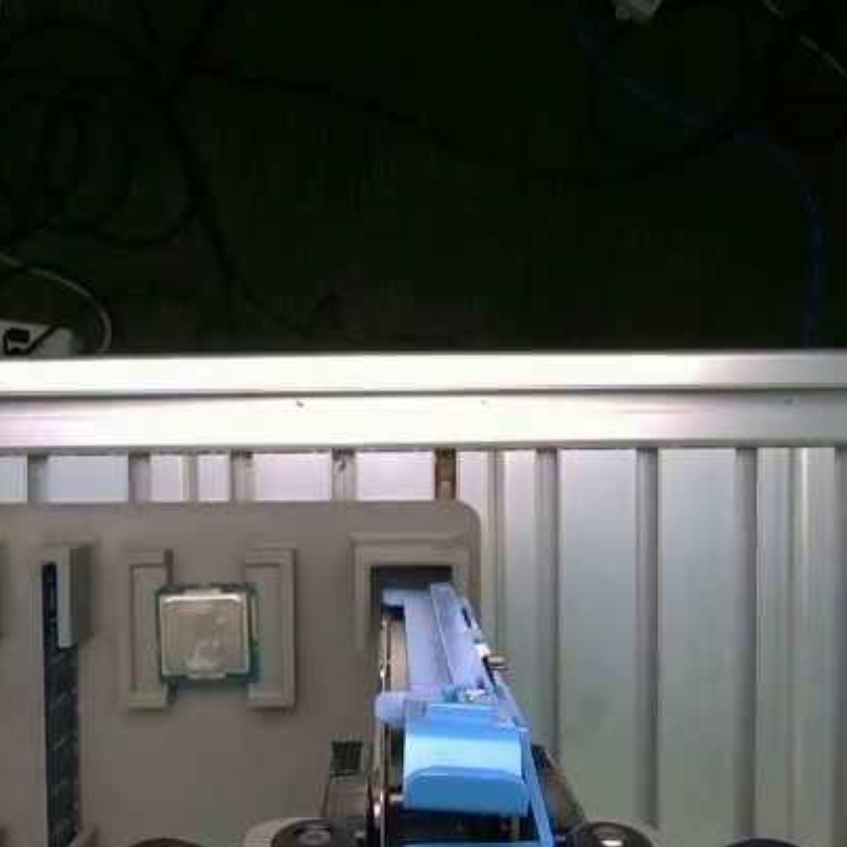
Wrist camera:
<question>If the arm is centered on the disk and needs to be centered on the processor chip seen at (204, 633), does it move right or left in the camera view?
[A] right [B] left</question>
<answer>B</answer>
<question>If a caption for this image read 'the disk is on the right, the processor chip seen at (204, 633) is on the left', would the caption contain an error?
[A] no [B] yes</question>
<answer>A</answer>
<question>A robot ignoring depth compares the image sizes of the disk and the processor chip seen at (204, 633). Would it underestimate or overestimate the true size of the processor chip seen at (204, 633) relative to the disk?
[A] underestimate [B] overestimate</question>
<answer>A</answer>
